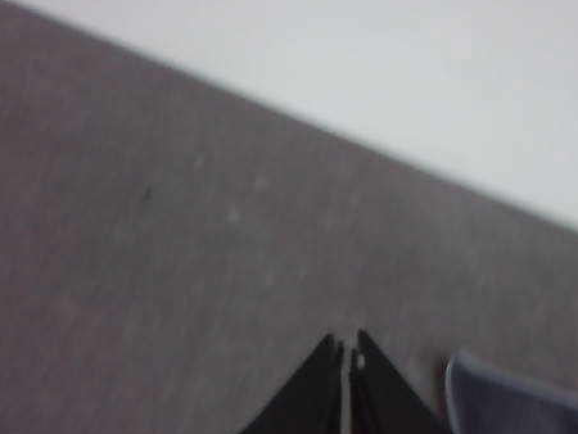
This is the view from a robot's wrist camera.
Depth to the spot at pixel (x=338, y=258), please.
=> 56.7cm
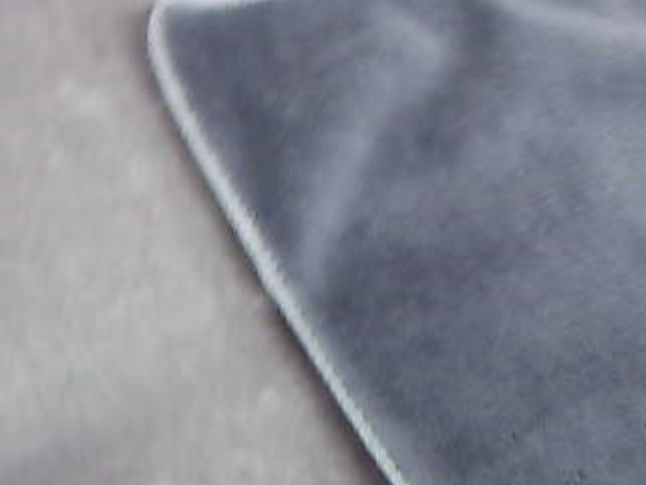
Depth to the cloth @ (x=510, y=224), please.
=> 33.2cm
